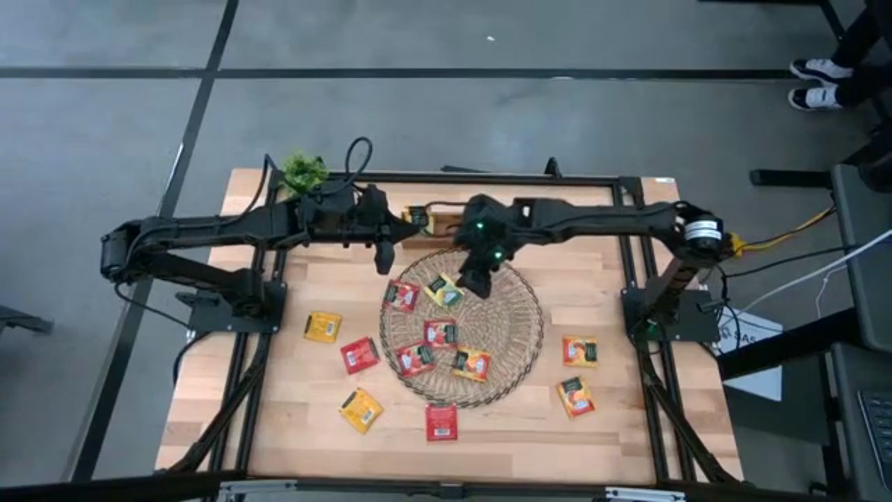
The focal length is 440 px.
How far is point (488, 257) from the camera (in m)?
0.852
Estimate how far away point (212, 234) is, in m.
0.694
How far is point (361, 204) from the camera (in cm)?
77.3
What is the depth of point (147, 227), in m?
0.671
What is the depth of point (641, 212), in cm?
69.2
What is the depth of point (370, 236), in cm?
79.2
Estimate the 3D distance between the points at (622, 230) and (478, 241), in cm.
25.7
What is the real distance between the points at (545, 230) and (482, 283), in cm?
15.9
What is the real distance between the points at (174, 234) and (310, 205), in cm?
20.8
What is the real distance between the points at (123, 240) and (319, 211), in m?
0.319
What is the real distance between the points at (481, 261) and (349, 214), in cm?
26.7
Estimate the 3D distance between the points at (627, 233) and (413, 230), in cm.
37.6
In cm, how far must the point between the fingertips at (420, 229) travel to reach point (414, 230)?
1.8
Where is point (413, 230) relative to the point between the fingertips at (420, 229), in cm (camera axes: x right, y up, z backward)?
-1.2, -0.3, 1.7
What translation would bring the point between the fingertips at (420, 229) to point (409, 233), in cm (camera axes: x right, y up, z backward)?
-2.0, -0.9, 1.8
